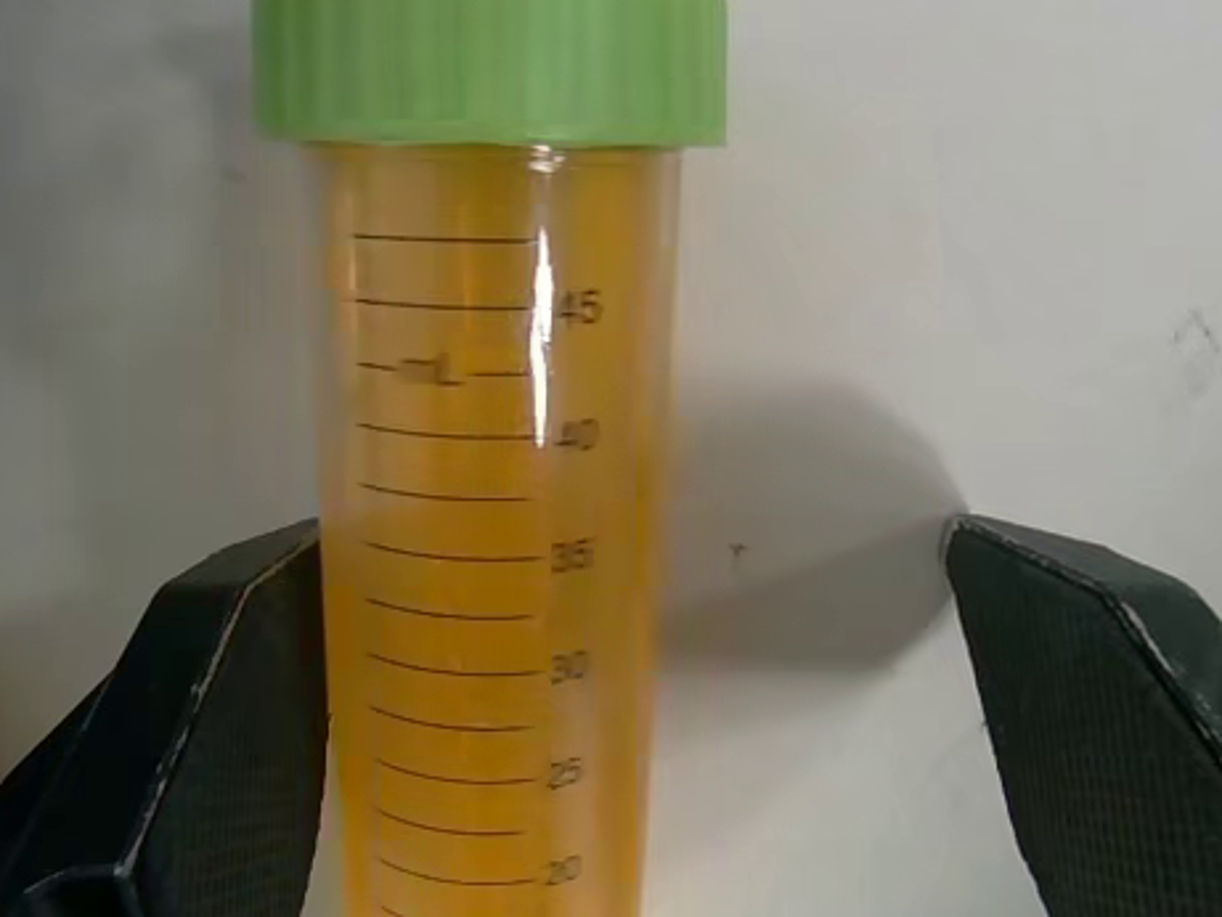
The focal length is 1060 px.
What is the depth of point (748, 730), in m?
0.11
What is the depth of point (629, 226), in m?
0.08
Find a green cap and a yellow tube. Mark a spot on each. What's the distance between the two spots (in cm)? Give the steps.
Green cap: at (406, 41), depth ≈ 6.6 cm
Yellow tube: at (494, 274), depth ≈ 7.3 cm
Offset across the image ≈ 1.5 cm
Depth offset = 7.3 - 6.6 = 0.7 cm
Straight-line distance = √(offset across the image² + depth offset²) = √(1.5² + 0.7²) = 1.7 cm
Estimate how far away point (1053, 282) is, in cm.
9.6
